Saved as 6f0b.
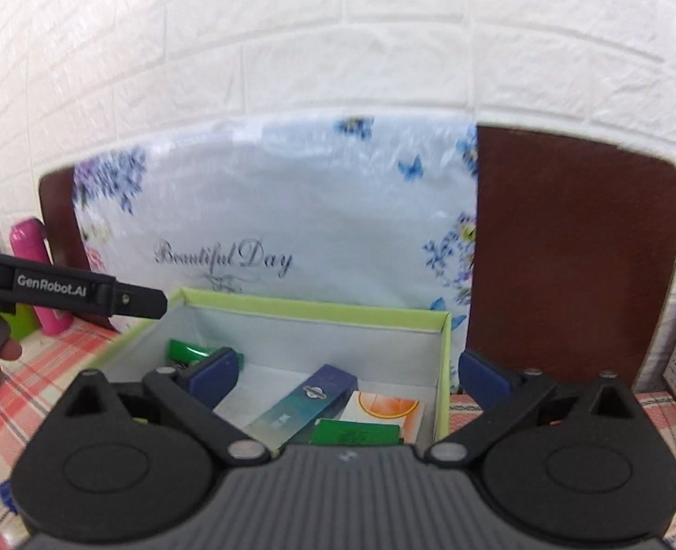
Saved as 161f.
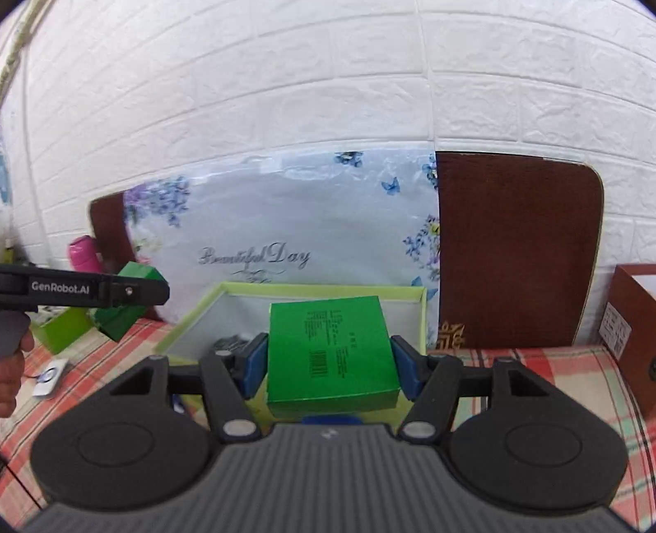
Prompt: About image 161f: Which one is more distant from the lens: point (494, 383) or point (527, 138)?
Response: point (527, 138)

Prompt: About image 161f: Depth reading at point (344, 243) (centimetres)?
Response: 34.8 cm

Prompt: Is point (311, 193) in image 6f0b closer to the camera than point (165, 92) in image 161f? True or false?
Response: true

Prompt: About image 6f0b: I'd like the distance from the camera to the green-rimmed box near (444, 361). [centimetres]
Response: 22.2 cm

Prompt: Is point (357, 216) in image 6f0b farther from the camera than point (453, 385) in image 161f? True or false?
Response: true

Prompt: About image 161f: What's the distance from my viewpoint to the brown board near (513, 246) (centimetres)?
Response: 29.3 cm

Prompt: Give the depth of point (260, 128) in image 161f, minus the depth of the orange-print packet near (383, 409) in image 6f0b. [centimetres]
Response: 7.8 cm

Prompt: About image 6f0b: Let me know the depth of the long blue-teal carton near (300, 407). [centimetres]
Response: 27.5 cm

